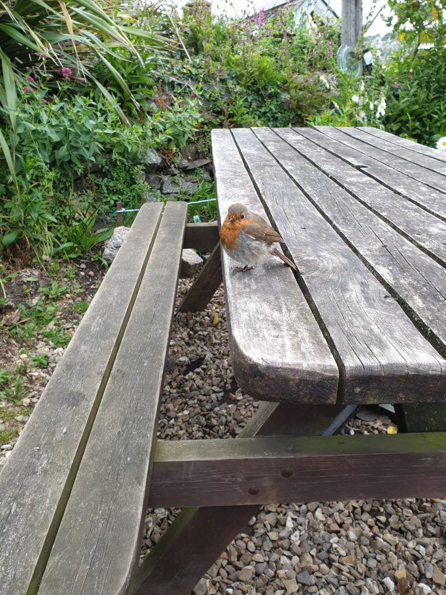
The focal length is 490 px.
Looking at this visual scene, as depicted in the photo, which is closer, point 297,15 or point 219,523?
point 219,523

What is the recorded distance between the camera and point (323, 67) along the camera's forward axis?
728 centimetres

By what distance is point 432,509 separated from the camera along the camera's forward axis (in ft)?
7.13

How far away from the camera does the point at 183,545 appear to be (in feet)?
4.41

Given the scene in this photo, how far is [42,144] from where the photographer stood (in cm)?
405

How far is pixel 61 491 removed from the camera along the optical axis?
104 cm

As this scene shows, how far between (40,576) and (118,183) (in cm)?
418

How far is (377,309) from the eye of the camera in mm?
1071

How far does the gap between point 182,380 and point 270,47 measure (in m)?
5.86

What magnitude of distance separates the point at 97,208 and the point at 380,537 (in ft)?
11.8

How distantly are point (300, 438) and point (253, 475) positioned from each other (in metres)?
0.15

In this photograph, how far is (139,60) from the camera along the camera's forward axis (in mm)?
5219

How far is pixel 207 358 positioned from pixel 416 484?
211 centimetres

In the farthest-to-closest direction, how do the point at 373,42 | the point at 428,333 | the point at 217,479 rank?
the point at 373,42, the point at 217,479, the point at 428,333

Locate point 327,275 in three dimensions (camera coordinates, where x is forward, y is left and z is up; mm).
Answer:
(1254, -269, 56)

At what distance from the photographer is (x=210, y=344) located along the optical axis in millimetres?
3398

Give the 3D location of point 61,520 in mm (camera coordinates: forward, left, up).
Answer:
(976, 325, -449)

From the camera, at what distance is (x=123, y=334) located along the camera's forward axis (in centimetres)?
173

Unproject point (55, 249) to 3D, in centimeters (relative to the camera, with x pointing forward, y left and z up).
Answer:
(406, 140, 40)

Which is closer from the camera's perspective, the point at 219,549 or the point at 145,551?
the point at 219,549

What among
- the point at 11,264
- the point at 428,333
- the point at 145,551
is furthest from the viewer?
the point at 11,264

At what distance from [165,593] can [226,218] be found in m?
1.14

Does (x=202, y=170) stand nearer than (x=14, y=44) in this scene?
No
